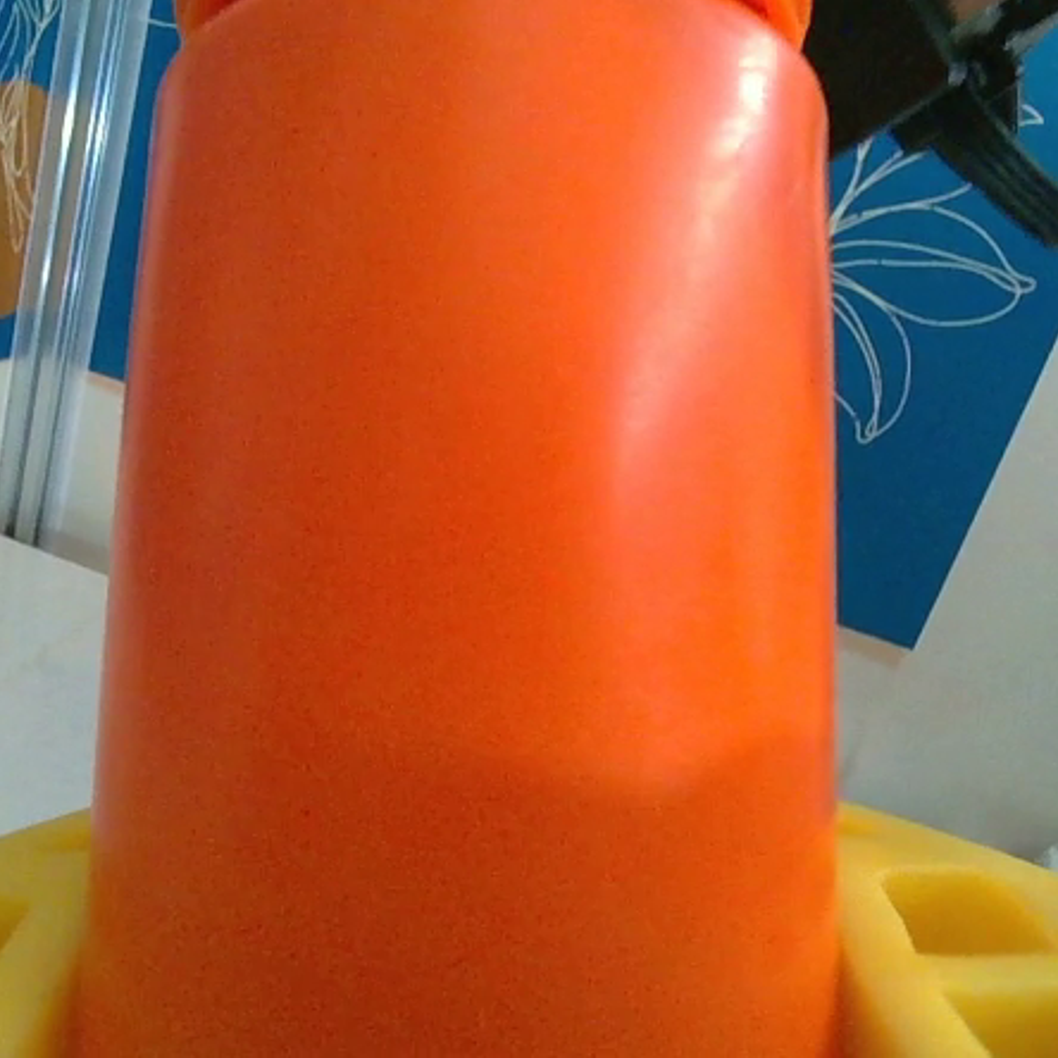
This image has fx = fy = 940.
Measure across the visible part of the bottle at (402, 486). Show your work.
Real span ~ 4.9 cm
Edges: (120, 486), (832, 486)
Span in pixels = 832 - 120 = 712 px
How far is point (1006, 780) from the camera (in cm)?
62.4
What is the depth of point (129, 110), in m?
0.653
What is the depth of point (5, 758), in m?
0.469
